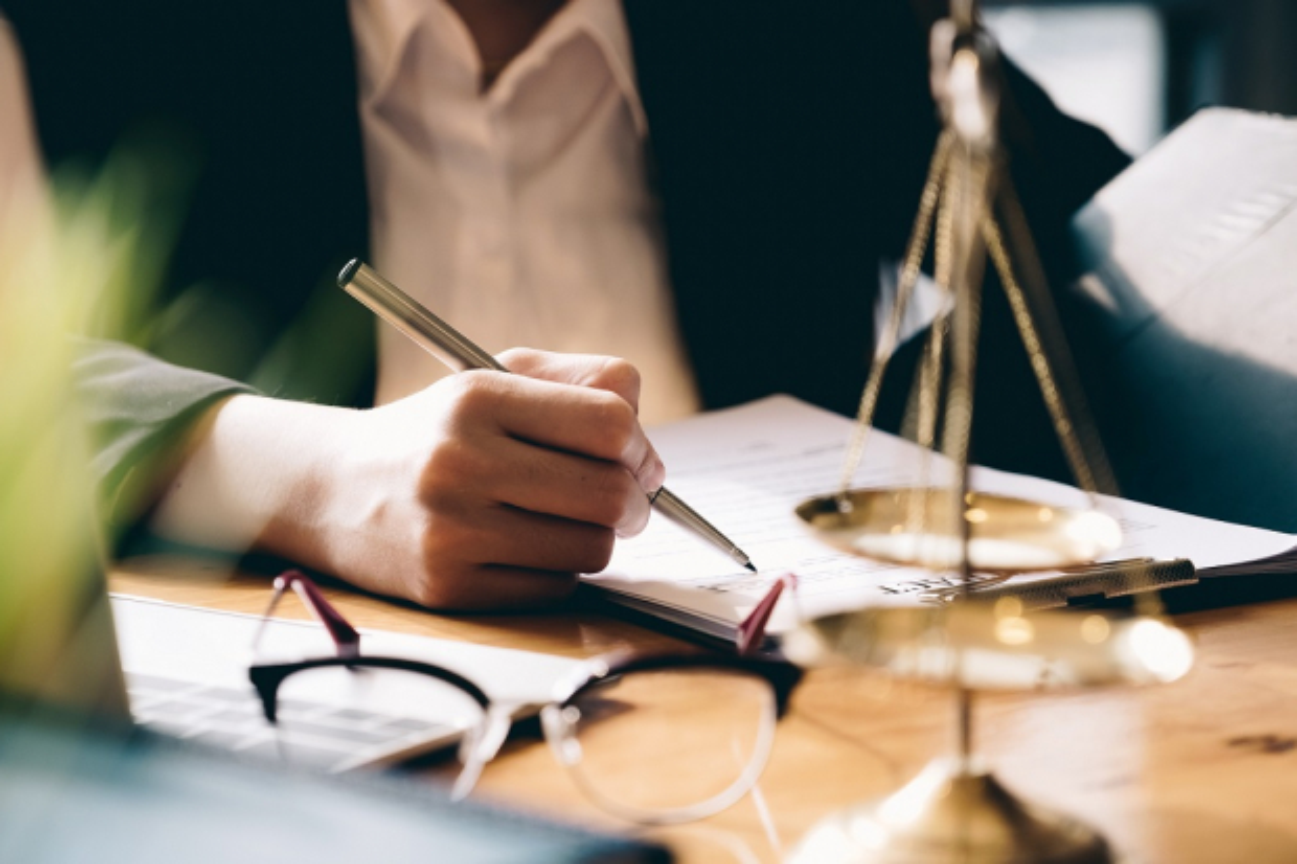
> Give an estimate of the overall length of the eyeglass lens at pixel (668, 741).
52 mm
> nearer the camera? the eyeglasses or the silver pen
The eyeglasses
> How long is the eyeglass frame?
126 mm
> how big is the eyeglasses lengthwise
129 mm
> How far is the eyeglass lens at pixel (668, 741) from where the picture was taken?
472 mm
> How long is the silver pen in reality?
152 mm
